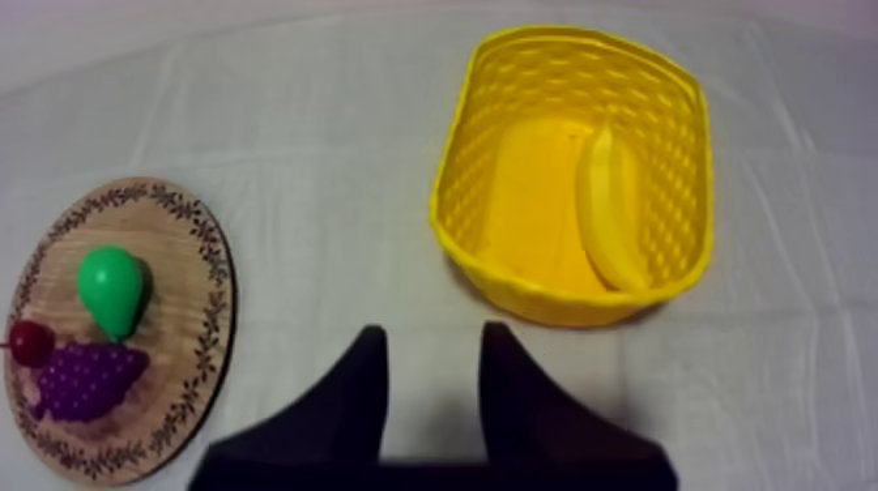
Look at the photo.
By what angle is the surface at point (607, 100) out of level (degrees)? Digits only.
81

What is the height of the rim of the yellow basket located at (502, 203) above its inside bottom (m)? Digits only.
0.105

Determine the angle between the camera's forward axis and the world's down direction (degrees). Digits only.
25

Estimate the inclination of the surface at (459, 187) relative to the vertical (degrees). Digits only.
16

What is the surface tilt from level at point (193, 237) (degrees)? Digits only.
7

